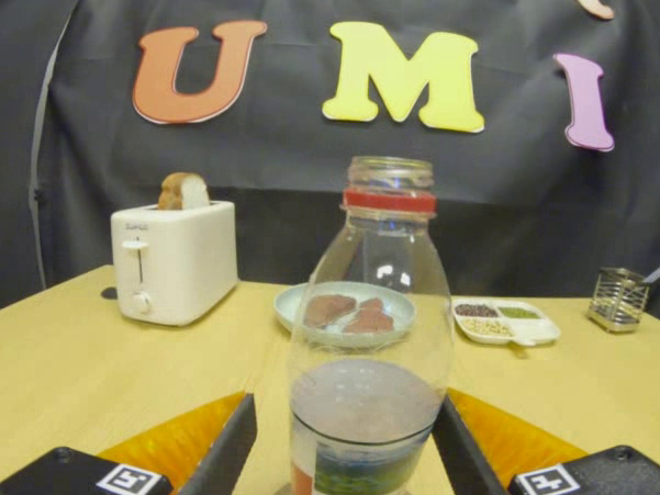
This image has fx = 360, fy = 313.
[request] How far away from the viewer does point 86,46 sit? (Unit: centimetres) Answer in JSON.
[reply] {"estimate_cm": 62.8}
[request] Point 215,248 is further than point 170,280 by how much? (Unit: centimetres) Answer in JSON.
[reply] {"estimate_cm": 9.5}
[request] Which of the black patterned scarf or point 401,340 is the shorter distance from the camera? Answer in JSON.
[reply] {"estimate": null}
[request] Point to the toaster, then give the depth in centimetres. Answer in JSON.
[reply] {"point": [175, 260], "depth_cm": 41.2}
[request] Point to a bottle, then give the depth in centimetres. Answer in JSON.
[reply] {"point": [370, 367], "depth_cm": 10.3}
